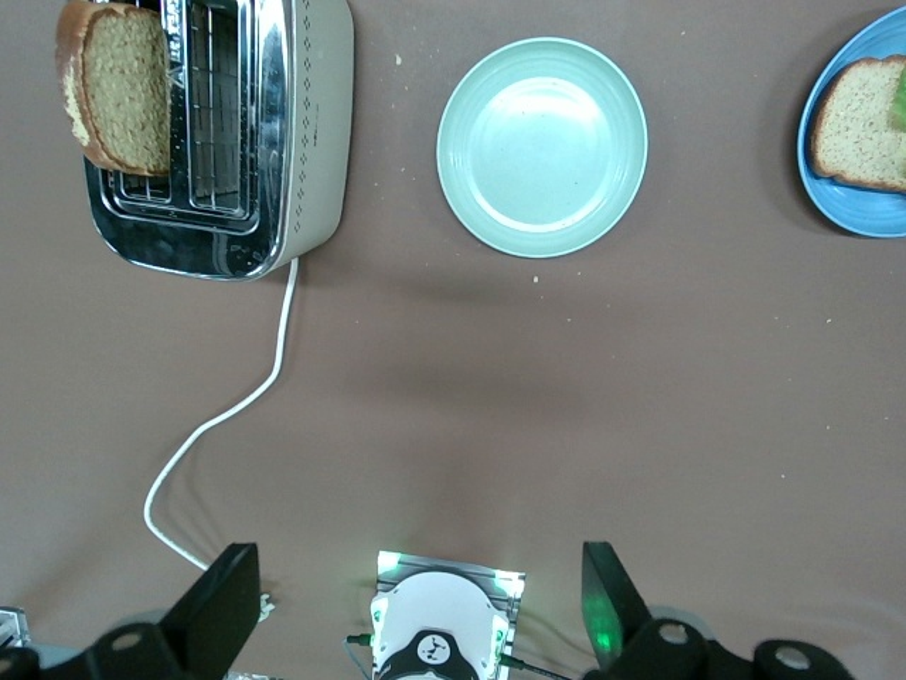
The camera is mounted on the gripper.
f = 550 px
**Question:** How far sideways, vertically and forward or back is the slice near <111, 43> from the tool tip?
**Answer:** Left 20.9 cm, then up 23.7 cm, then forward 20.1 cm.

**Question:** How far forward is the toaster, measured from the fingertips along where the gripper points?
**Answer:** 24.6 cm.

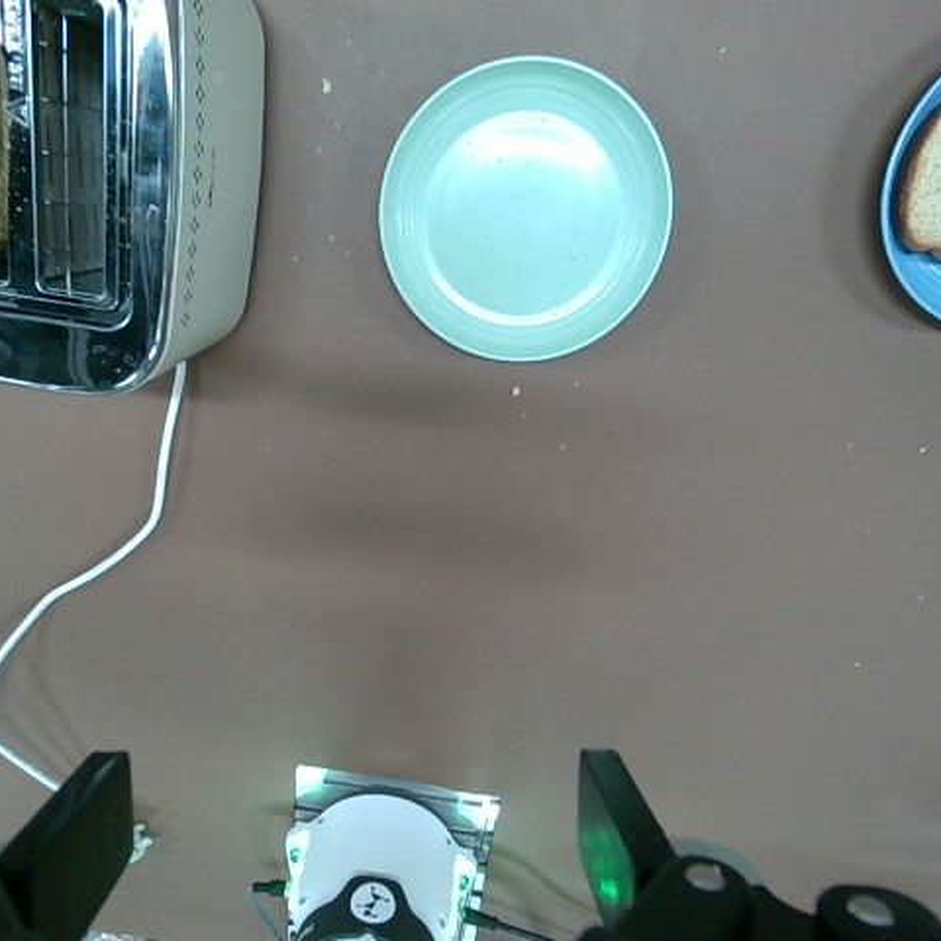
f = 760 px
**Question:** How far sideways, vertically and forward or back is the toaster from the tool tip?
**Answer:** Left 12.0 cm, then up 22.8 cm, then forward 22.0 cm.

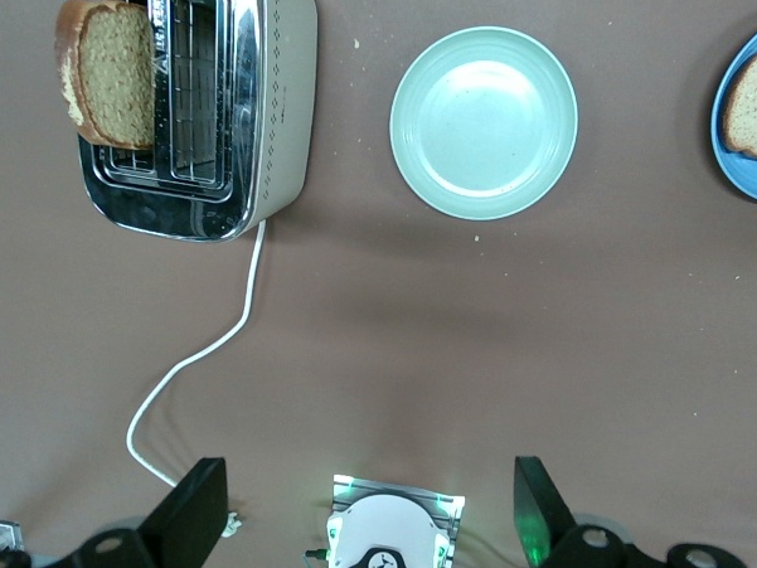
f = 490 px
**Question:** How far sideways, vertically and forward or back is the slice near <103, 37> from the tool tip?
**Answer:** Left 20.4 cm, then up 22.1 cm, then forward 20.1 cm.

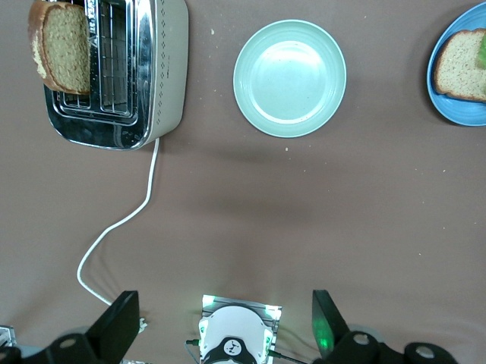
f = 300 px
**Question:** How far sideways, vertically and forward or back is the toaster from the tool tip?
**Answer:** Left 14.3 cm, then up 14.8 cm, then forward 24.6 cm.

